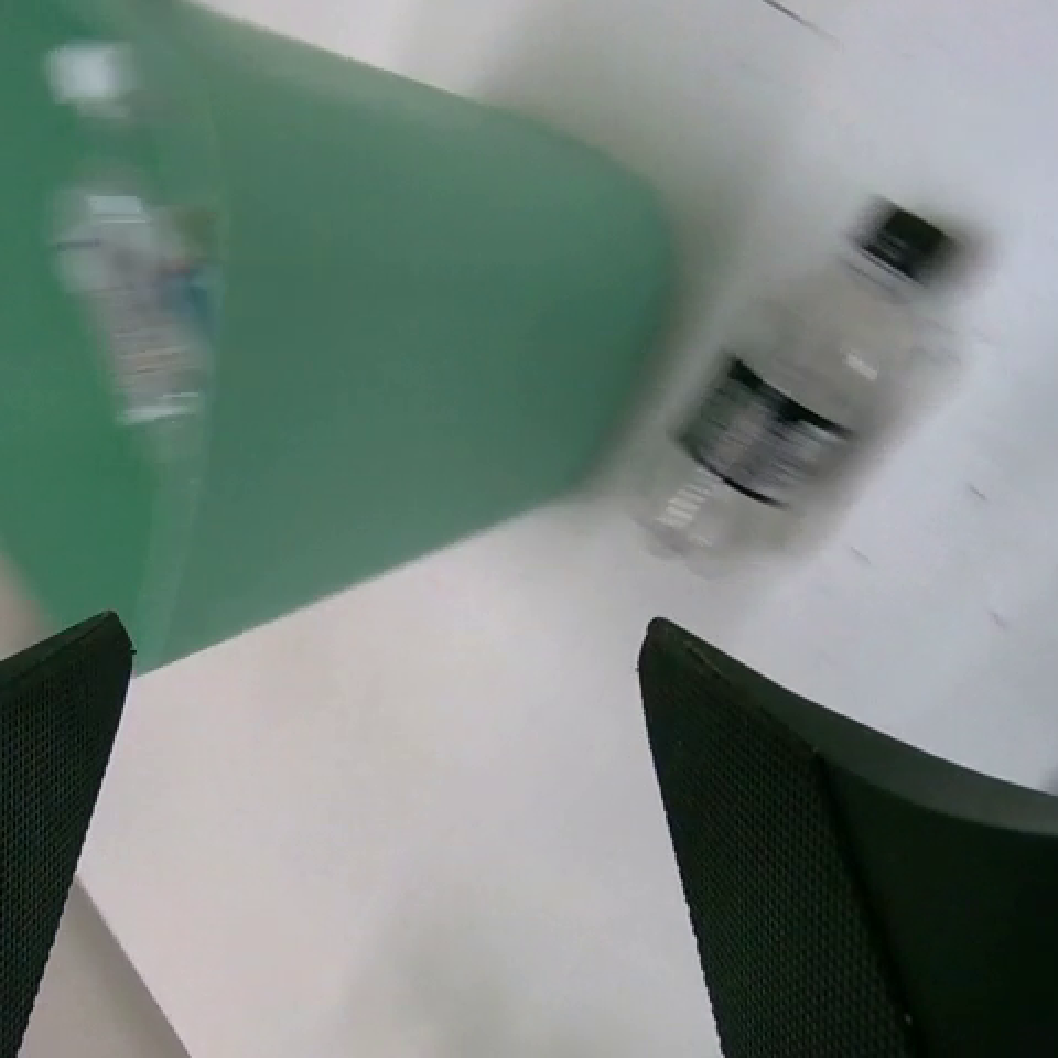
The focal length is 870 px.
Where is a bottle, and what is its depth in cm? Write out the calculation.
Pixel: (818, 351)
Edge pixels: (685, 559), (905, 213)
Apparent size = √((905 - 685)² + (559 - 213)²) = 410 px
True size ≈ 15.2 cm
Depth = focal length × true size / apparent size = 870 × 15.2 / 410 = 32.3 cm
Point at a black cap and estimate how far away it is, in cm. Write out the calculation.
Pixel: (900, 241)
Edge pixels: (870, 223), (941, 263)
Apparent size = √((941 - 870)² + (263 - 223)²) = 81 px
True size ≈ 2.8 cm
Depth = focal length × true size / apparent size = 870 × 2.8 / 81 = 30.1 cm
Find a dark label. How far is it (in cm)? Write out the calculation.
Pixel: (763, 441)
Edge pixels: (703, 402), (816, 475)
Apparent size = √((816 - 703)² + (475 - 402)²) = 135 px
True size ≈ 5.1 cm
Depth = focal length × true size / apparent size = 870 × 5.1 / 135 = 32.9 cm
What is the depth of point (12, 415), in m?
0.382
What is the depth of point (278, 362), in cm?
23.4
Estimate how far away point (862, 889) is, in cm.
7.6
